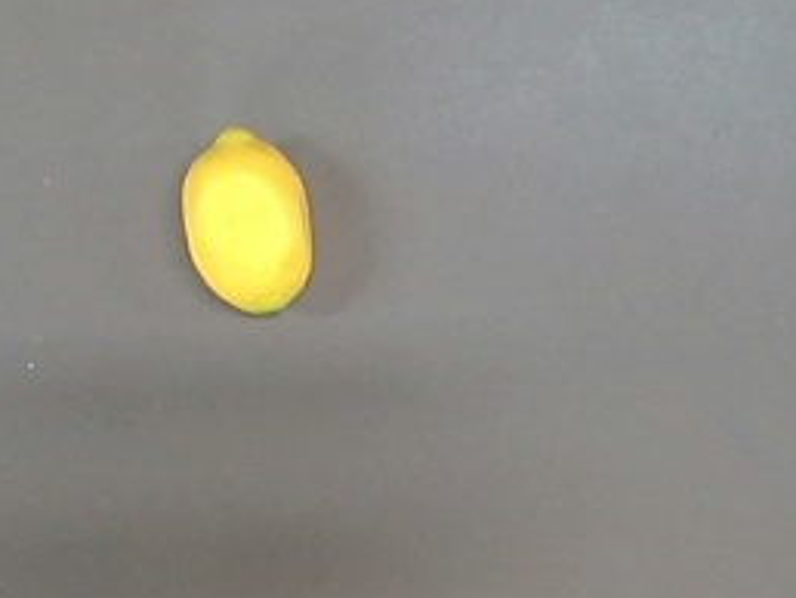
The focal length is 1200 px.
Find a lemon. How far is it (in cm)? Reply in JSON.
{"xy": [248, 238], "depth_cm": 57.3}
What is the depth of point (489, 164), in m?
0.617
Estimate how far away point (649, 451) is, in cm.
64.2
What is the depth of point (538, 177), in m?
0.617
